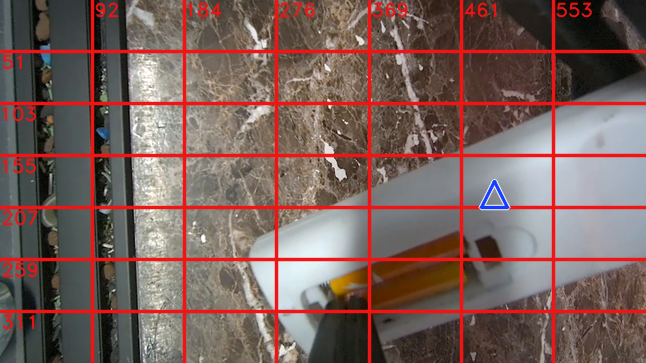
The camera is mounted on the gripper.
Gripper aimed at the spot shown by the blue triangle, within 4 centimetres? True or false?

False

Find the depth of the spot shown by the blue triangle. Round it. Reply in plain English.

The camera is 8 centimetres from the spot shown by the blue triangle.

